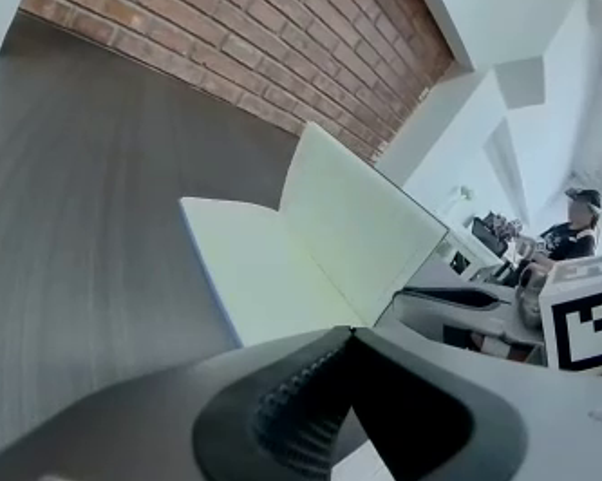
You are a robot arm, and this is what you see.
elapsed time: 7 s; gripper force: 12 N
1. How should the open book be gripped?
Grip it gently by an edge so the pages don't crease or tear.
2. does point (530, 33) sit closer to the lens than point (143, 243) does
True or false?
False
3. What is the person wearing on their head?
A dark cap
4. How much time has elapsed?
7 seconds have elapsed.
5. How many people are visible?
There is one person visible.
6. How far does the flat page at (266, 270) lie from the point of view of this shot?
Approx. 11.2 inches
